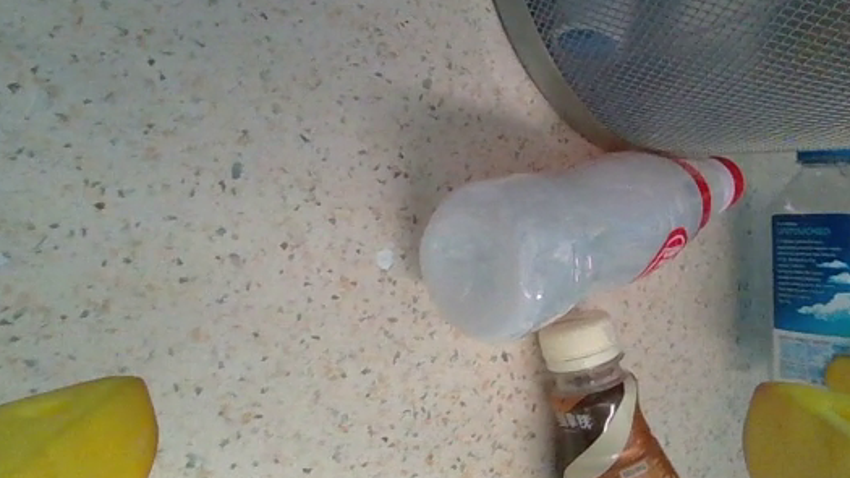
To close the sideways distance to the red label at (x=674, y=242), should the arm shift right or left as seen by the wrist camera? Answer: Right.
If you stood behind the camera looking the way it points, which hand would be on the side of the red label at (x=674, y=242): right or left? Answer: Right.
